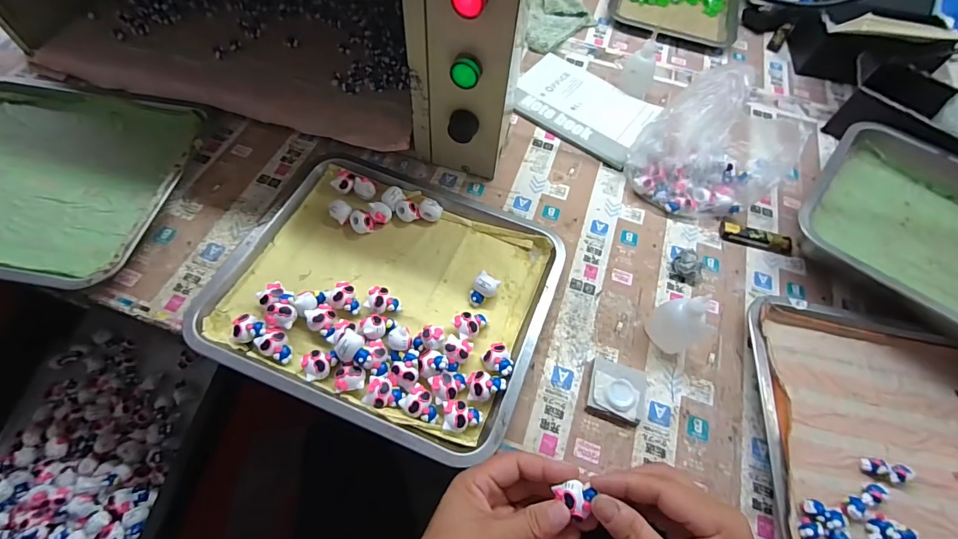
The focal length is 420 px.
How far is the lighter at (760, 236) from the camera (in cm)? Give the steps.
Edges: (719, 229), (792, 248)
Actual size ≈ 9.0 cm
Size in the image = sqrt((792 - 719)^2 + (248 - 229)^2) = 75 px
Depth = focal length * actual size / size in the image = 420 * 9.0 / 75 = 50.4 cm
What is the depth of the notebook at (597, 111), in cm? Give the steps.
Edges: (518, 79), (637, 138)
Actual size ≈ 18.6 cm
Size in the image = sqrt((637 - 518)^2 + (138 - 79)^2) = 133 px
Depth = focal length * actual size / size in the image = 420 * 18.6 / 133 = 58.7 cm
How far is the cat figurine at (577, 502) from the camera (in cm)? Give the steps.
Edges: (556, 484), (587, 518)
Actual size ≈ 3.1 cm
Size in the image = sqrt((587 - 556)^2 + (518 - 484)^2) = 46 px
Depth = focal length * actual size / size in the image = 420 * 3.1 / 46 = 28.3 cm
